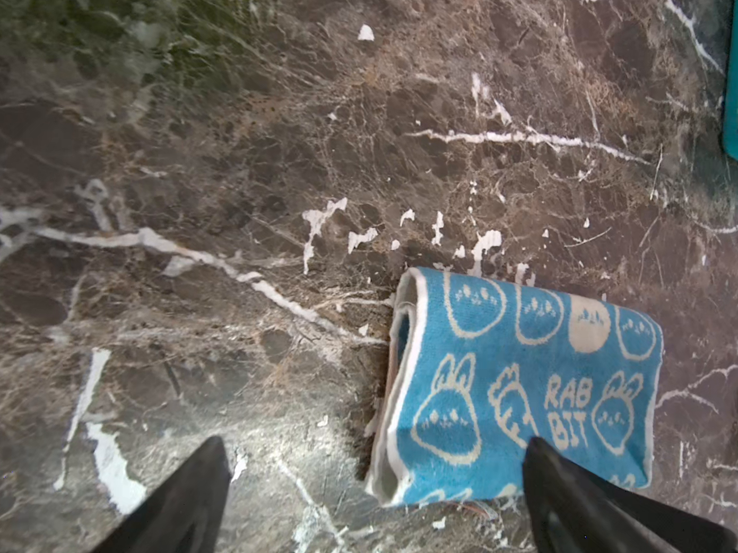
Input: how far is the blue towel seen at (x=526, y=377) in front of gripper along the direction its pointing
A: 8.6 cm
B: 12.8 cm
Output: B
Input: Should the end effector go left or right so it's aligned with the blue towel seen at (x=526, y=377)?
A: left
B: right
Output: B
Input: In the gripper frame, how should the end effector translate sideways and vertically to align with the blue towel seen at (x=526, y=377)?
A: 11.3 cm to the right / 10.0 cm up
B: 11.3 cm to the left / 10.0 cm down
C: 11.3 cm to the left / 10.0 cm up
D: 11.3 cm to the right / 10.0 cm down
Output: D
